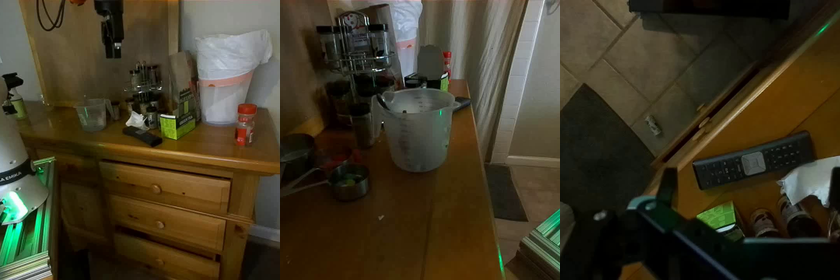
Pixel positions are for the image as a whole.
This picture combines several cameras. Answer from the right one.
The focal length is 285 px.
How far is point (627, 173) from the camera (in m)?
1.389
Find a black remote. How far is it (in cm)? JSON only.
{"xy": [754, 161], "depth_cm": 45.1}
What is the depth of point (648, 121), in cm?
130.1
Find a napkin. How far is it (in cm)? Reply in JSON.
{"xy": [808, 179], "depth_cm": 46.4}
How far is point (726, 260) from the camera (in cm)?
7.9
